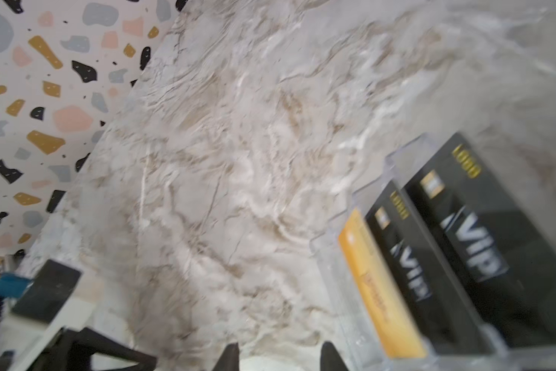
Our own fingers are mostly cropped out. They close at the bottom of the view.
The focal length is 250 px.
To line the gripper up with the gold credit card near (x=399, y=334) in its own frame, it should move 7 centimetres to the right and 4 centimetres down.
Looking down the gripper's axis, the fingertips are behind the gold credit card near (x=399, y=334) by 4 centimetres.
